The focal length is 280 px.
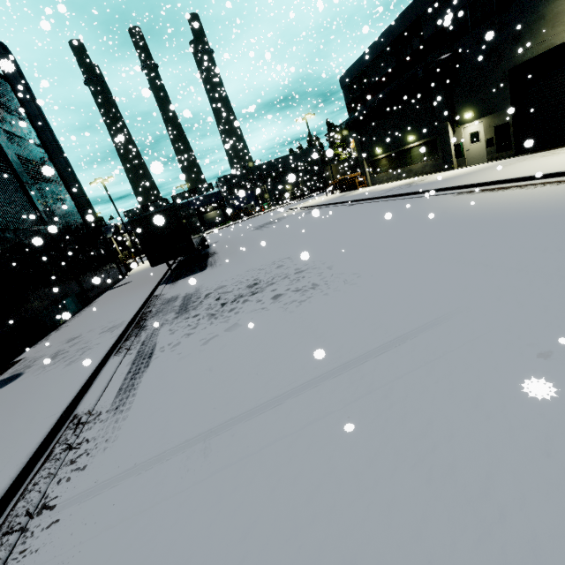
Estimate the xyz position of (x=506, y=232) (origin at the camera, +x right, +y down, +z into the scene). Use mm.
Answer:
(5459, -1217, 6891)

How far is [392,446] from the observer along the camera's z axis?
2803 mm

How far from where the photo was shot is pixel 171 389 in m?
5.21

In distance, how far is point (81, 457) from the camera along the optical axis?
4.25 metres

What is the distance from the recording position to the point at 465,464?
2.43 meters

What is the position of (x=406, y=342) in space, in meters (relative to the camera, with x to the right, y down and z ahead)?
(1.86, 0.89, 4.24)

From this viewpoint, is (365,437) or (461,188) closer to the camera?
(365,437)

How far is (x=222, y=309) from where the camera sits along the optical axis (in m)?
8.62

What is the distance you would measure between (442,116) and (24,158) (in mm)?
27124

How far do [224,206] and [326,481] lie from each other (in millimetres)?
74155

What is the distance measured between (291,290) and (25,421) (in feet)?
20.7

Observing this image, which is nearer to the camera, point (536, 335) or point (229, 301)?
point (536, 335)

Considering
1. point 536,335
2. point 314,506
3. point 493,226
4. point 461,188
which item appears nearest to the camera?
point 314,506

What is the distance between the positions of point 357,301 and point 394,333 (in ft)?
5.14

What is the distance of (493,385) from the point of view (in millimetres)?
3068

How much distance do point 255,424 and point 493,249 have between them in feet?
20.4

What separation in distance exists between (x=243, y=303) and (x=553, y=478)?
7181mm

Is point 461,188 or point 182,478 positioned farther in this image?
point 461,188

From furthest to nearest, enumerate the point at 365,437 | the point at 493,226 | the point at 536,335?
the point at 493,226 > the point at 536,335 > the point at 365,437

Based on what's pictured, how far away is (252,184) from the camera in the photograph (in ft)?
213

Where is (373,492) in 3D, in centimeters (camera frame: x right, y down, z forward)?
(80, 184, 247)

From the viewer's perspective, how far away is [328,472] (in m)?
2.77

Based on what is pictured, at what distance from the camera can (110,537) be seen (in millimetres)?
2893
